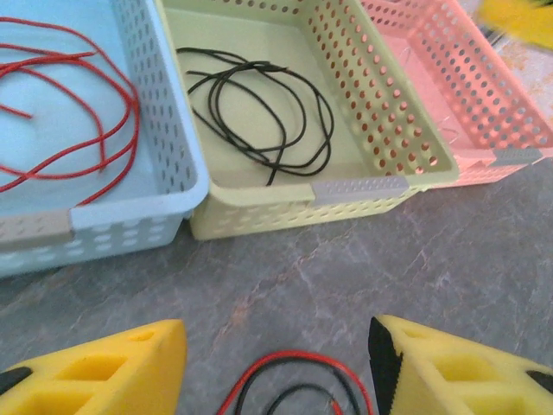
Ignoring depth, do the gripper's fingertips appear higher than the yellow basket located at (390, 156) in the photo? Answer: No.
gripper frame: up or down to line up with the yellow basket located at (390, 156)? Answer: Down.
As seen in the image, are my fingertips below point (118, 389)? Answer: No.
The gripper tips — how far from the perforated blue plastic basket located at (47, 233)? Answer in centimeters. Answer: About 10.5 cm.
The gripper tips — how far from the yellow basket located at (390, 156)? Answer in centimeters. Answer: About 27.0 cm.
